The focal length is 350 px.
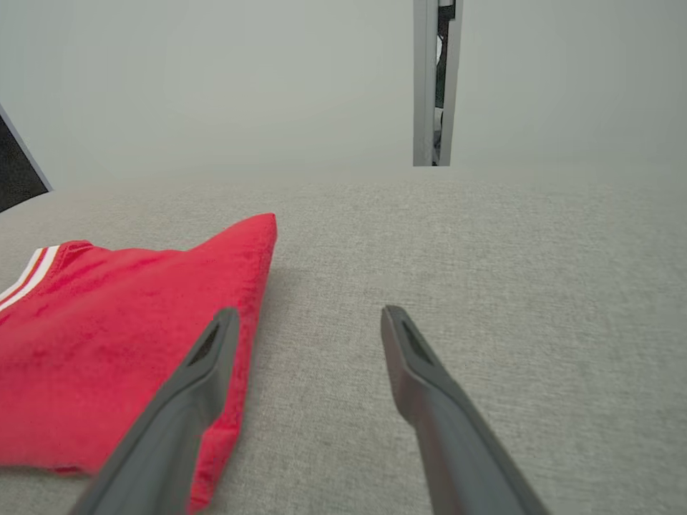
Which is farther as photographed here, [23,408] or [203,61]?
[203,61]

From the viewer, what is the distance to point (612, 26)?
1.588 feet

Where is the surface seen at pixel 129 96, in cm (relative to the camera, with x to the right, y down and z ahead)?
(-43.3, -32.7, 66.6)

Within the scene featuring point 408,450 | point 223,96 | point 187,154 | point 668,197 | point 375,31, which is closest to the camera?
point 408,450

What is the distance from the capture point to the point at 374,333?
19.1 centimetres

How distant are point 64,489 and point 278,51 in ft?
2.036

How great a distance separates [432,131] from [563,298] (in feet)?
1.582

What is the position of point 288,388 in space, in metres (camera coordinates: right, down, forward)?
(-0.027, 0.064, 0.170)

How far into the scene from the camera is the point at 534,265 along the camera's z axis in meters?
0.225

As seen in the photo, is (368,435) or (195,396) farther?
(368,435)

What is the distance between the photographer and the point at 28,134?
76.3 centimetres

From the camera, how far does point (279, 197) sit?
343mm

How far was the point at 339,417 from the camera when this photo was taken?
0.158m

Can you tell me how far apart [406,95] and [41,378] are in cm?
59.2

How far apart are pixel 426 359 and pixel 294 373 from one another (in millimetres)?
106

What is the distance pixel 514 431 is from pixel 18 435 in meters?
0.216

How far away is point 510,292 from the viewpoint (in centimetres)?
20.8

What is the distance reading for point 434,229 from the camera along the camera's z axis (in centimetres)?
26.7

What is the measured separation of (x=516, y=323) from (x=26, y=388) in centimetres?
24.7

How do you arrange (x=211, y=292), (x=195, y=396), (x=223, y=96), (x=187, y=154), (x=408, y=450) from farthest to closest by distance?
(x=187, y=154) → (x=223, y=96) → (x=211, y=292) → (x=408, y=450) → (x=195, y=396)

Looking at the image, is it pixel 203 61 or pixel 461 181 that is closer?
pixel 461 181

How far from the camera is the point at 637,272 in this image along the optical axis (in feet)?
0.702

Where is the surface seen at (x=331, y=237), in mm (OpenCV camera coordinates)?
(-9, -16, 270)
